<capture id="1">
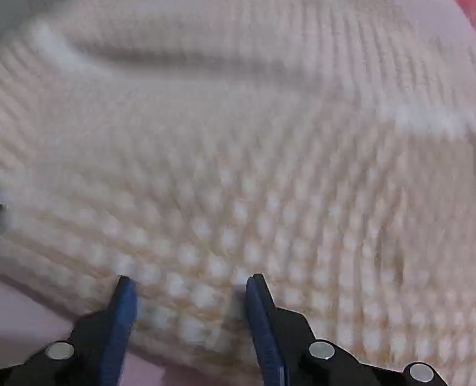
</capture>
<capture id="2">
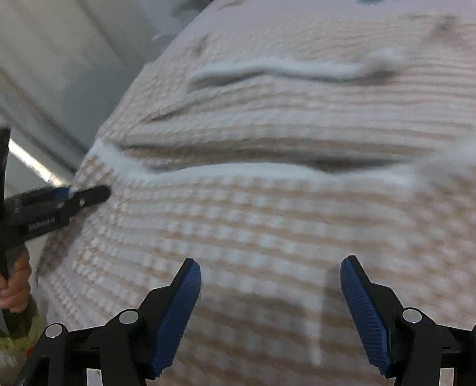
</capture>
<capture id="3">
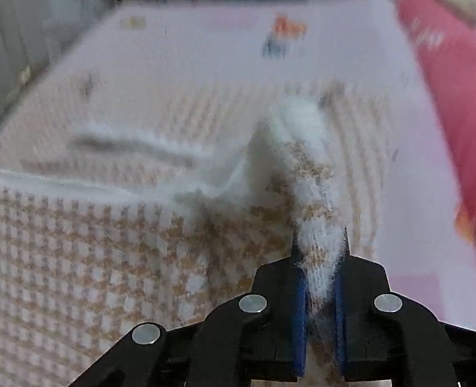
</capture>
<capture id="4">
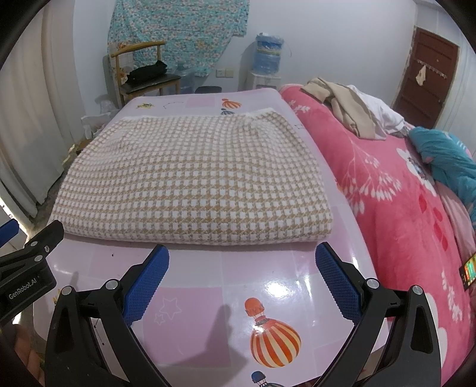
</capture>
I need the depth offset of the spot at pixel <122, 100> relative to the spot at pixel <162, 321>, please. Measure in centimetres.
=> about 86.4 cm
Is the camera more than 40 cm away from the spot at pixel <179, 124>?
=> nope
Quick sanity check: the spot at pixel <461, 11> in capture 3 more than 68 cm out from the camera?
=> nope
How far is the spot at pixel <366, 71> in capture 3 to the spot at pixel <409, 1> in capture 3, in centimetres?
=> about 27.0 cm
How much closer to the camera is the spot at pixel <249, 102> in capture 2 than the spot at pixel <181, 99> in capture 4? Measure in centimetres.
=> 35.5 cm
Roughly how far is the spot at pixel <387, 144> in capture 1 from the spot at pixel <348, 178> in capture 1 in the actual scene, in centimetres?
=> about 3.7 cm
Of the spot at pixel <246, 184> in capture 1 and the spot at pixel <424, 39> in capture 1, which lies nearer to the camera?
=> the spot at pixel <246, 184> in capture 1
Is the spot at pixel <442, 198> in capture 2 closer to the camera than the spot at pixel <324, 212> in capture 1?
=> yep
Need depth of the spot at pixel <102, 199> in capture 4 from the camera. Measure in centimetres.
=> about 20.0 cm
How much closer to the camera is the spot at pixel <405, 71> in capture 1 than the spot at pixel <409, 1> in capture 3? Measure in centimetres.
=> 28.0 cm
